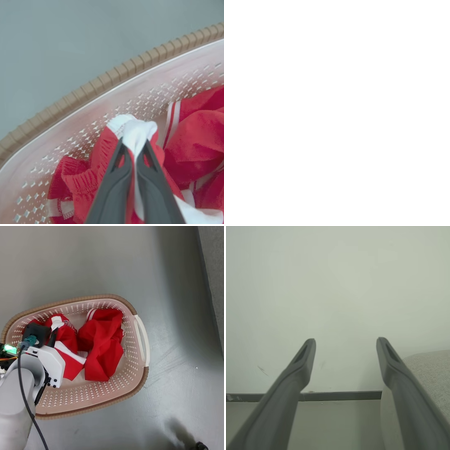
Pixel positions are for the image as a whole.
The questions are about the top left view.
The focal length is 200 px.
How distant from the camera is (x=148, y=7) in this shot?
363 millimetres

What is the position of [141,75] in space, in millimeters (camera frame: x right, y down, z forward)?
(26, -31, 172)

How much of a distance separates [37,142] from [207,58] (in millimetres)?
173

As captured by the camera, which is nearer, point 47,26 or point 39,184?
point 39,184

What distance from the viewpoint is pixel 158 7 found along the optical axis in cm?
36.2

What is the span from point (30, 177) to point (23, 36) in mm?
256

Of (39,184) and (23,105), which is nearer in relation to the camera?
(39,184)

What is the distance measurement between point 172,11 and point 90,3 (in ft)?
0.481

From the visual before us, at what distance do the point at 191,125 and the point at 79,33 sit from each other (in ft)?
0.846

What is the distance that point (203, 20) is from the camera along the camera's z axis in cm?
35.5

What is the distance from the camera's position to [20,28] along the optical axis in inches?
14.00

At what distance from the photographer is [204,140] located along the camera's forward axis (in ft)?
0.557

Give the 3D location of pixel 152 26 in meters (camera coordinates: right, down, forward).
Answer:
(0.071, -0.150, 0.354)

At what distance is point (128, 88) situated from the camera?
0.179 metres

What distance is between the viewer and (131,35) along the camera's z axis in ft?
1.148

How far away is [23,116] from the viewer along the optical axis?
0.319 meters

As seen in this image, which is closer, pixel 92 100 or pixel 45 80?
pixel 92 100
